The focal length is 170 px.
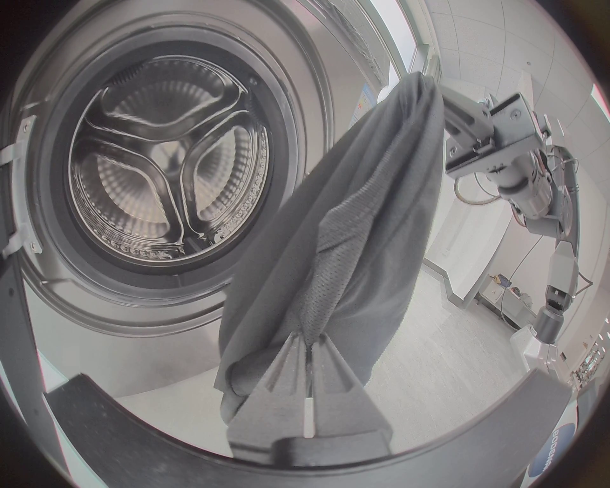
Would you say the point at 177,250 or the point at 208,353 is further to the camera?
the point at 177,250

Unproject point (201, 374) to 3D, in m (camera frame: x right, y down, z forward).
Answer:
(-0.266, 0.335, 0.311)

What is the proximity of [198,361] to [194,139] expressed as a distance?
1.699 feet

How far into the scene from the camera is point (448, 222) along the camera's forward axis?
1819mm

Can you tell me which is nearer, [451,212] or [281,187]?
[281,187]

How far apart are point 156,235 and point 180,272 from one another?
25.3cm

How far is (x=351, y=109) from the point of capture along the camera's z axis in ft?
0.757

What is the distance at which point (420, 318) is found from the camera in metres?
0.902

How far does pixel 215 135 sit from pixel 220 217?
0.811 ft

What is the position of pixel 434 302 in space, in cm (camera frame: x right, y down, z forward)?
(115.4, 52.0, 117.8)

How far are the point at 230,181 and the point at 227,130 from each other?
157 mm

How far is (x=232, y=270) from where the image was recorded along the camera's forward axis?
0.250m

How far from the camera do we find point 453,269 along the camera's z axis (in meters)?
1.691

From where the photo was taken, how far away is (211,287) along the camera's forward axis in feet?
0.754

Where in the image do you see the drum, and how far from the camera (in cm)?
(166,158), 28.9 cm

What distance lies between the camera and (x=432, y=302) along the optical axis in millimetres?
1161

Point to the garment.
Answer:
(356, 221)

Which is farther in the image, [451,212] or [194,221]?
[451,212]

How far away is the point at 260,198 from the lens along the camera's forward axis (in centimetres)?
29.2
